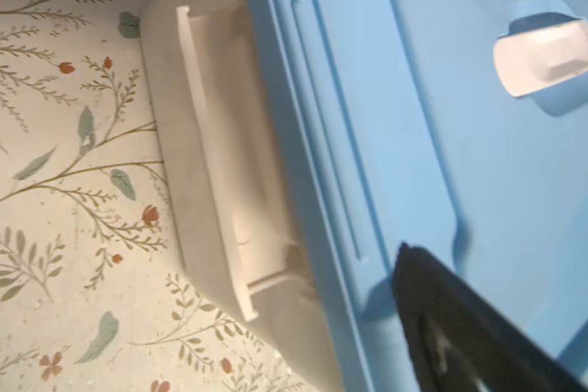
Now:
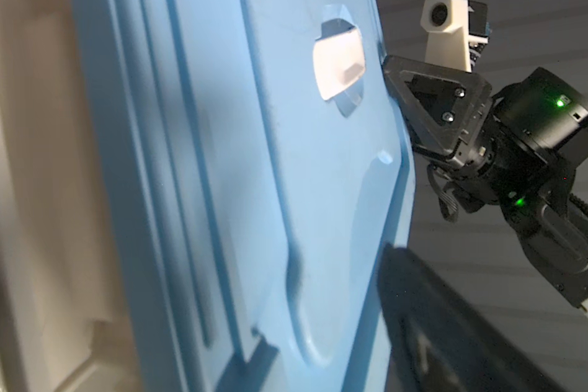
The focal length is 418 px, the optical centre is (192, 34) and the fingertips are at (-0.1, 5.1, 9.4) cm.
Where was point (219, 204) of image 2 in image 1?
[368, 164]
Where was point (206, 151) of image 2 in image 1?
[355, 125]
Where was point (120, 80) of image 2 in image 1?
[285, 76]
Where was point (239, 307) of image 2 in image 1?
[387, 238]
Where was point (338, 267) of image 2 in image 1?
[541, 261]
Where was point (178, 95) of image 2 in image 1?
[330, 85]
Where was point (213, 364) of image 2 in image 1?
[364, 273]
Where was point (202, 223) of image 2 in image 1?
[352, 173]
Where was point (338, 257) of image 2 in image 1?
[541, 252]
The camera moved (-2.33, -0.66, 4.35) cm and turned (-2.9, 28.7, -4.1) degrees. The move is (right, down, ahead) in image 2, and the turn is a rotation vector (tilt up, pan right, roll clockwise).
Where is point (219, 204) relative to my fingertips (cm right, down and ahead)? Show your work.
In image 1: (368, 164)
Lens distortion: small
Without the rotation = (368, 164) rotated by (2.9, -28.7, 4.1) degrees = (140, 137)
Shift in x = 140 - 219 = -79 px
Pixels from centre = 140 - 192 = -52 px
Depth = (focal length · move right - pixels from centre · move ahead) / shift = (418 · (-2.33) - (-52) · 4.35) / (-79) = (-973.94 - (-226.2)) / (-79) = -747.74 / (-79) = 9.5 cm
Right of the camera ≈ 0.6 cm
Down from the camera ≈ 3.6 cm
Offset = (right, down, depth) - fingertips = (0.6, 3.6, 9.5) - (-0.1, 5.1, 9.4) = (0.7, -1.5, 0.1) cm
Between the fingers? maybe
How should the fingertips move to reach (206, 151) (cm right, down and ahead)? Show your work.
In image 1: (355, 125)
Lens distortion: small
Without the rotation = (355, 125) rotated by (2.9, -28.7, 4.1) degrees = (132, 101)
Shift in x = 132 - 206 = -74 px
Pixels from centre = 132 - 192 = -60 px
Depth = (focal length · move right - pixels from centre · move ahead) / shift = (418 · (-2.33) - (-60) · 4.35) / (-74) = (-973.94 - (-261)) / (-74) = -712.94 / (-74) = 9.6 cm
Right of the camera ≈ 0.3 cm
Down from the camera ≈ 2.5 cm
Offset = (right, down, depth) - fingertips = (0.3, 2.5, 9.6) - (-0.1, 5.1, 9.4) = (0.4, -2.6, 0.2) cm
Between the fingers? no
